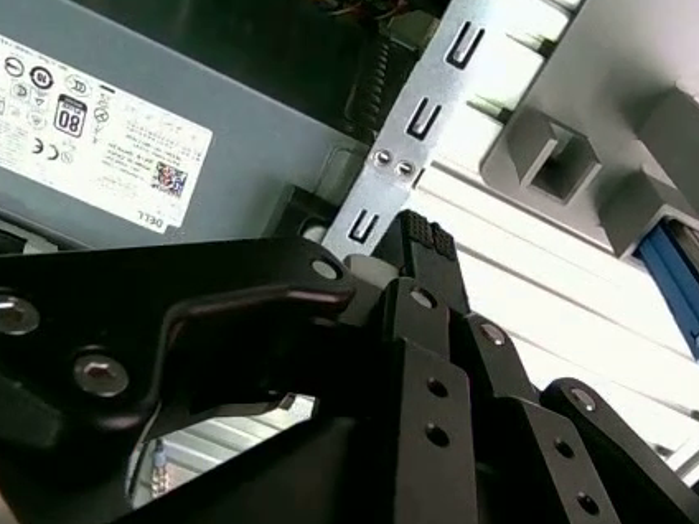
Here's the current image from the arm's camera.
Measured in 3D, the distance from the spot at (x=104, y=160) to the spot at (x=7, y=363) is 6.1 inches.
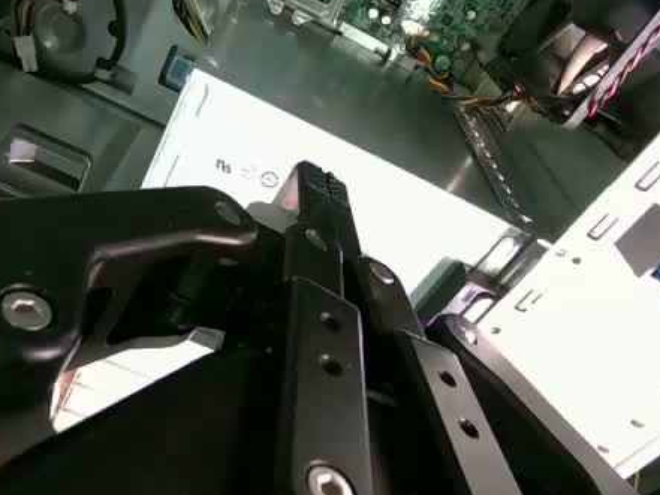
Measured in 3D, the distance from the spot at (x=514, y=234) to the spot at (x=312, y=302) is 6.0 inches.
